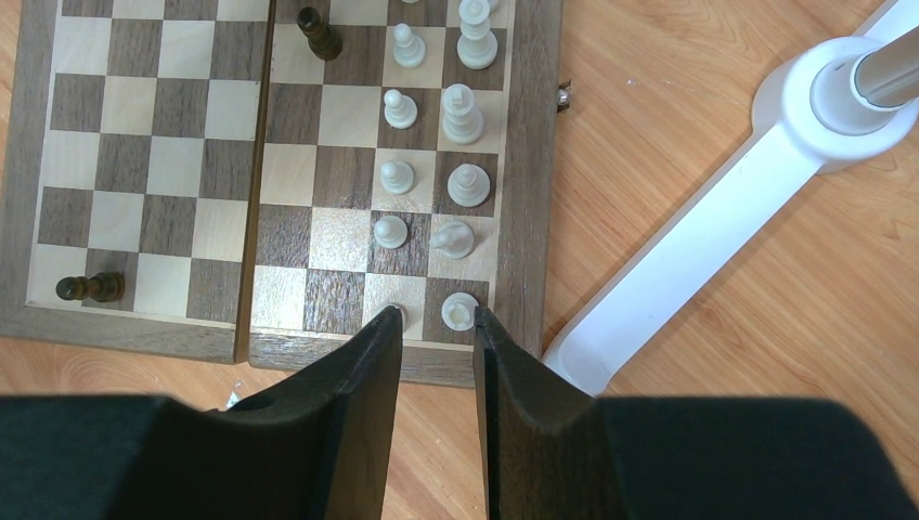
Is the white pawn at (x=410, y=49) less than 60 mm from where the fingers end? No
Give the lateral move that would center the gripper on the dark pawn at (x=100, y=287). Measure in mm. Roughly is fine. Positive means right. -171
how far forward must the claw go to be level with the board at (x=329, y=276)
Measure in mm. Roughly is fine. 59
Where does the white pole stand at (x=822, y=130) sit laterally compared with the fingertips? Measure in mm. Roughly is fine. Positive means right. 169
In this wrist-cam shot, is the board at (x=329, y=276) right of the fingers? No
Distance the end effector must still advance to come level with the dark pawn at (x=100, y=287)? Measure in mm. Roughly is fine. 55
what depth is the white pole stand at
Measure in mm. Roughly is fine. 206
